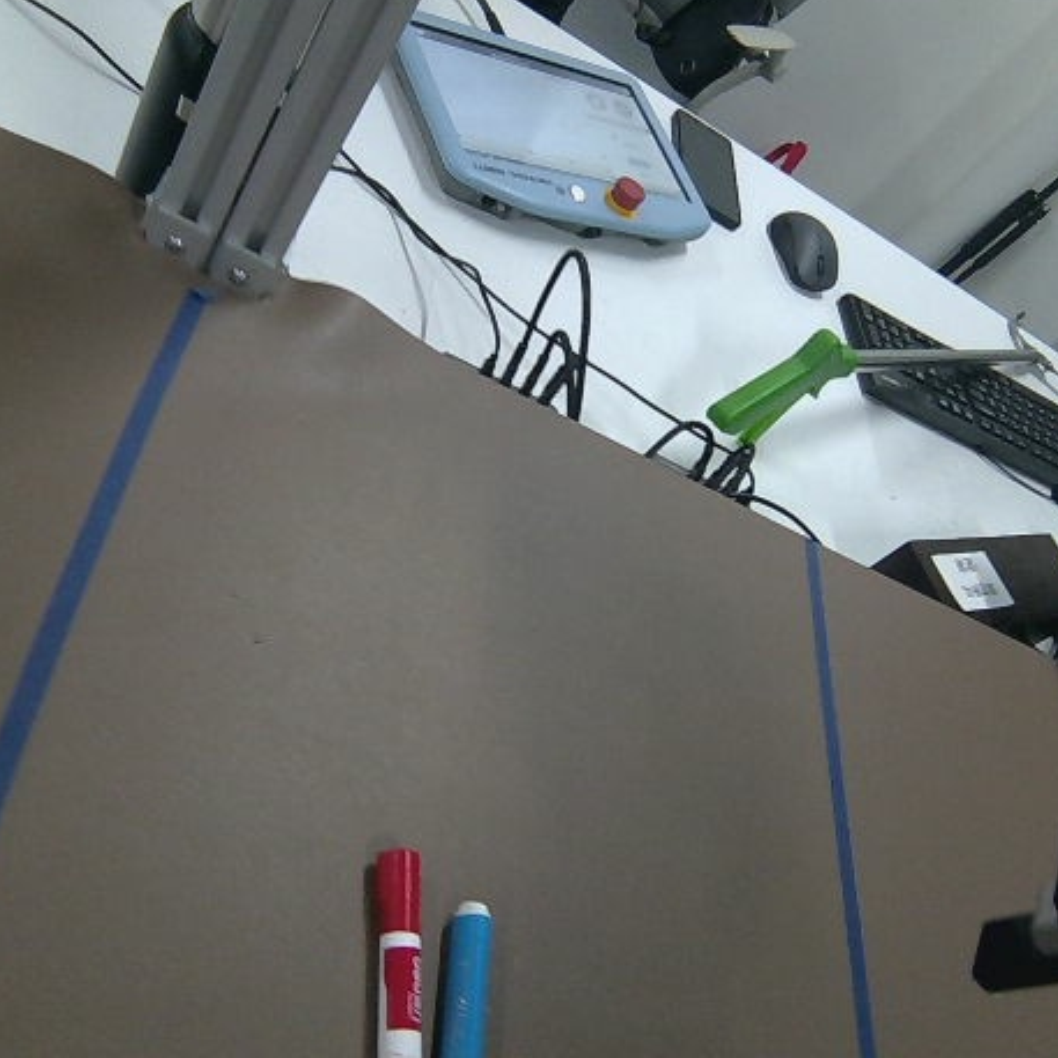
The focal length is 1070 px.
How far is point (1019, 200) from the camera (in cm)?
229.2
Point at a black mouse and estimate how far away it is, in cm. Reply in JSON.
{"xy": [802, 241], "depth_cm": 114.4}
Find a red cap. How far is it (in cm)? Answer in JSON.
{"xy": [397, 862], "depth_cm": 41.1}
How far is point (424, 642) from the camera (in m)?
0.488
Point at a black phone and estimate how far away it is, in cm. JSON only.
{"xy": [704, 149], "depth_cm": 116.3}
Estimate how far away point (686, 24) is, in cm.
208.8
